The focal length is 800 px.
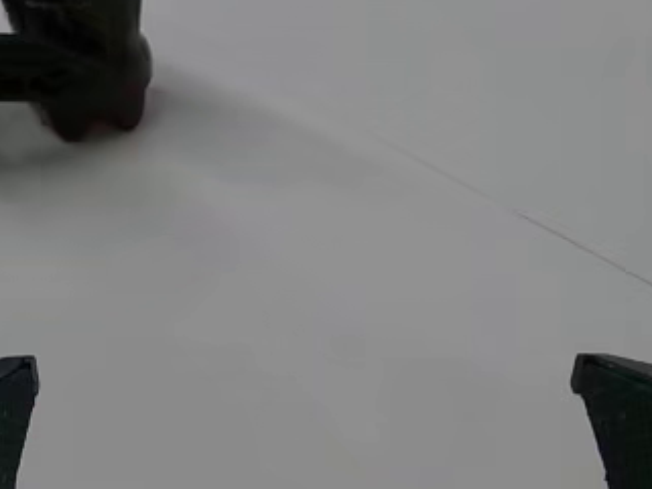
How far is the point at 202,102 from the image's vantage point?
0.382 m

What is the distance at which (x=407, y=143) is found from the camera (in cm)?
36.3

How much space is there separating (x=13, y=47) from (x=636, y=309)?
25.2 centimetres

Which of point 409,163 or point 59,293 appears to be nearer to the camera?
point 59,293

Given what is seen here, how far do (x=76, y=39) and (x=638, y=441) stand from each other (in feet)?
0.936

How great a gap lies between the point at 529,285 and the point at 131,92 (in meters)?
0.183

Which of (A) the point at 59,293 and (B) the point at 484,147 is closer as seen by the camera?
(A) the point at 59,293

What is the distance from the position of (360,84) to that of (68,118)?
0.143 metres

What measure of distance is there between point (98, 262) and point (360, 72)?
180 millimetres

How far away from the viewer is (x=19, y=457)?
91 millimetres

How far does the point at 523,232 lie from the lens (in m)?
0.319

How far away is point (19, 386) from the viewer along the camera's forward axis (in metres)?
0.092

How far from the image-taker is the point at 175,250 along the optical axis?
301 millimetres

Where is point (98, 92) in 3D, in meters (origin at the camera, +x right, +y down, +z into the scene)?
(-0.097, -0.065, 0.336)

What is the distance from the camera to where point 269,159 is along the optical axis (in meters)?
0.349

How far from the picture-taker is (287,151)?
0.355m

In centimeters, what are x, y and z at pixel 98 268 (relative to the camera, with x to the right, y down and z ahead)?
(-8.4, 0.9, 29.0)

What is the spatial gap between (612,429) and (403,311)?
183 millimetres

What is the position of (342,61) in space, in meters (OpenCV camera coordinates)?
(0.007, -0.092, 0.417)

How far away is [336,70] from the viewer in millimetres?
411
